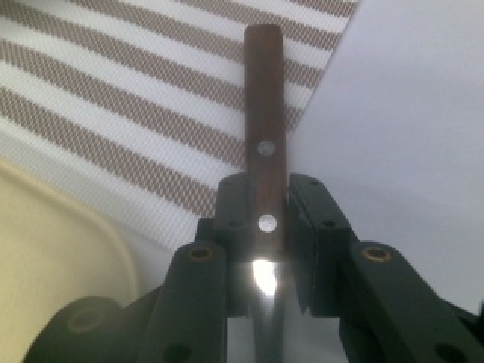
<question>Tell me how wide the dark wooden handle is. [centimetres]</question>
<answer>1 cm</answer>
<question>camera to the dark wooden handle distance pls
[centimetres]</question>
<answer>10 cm</answer>
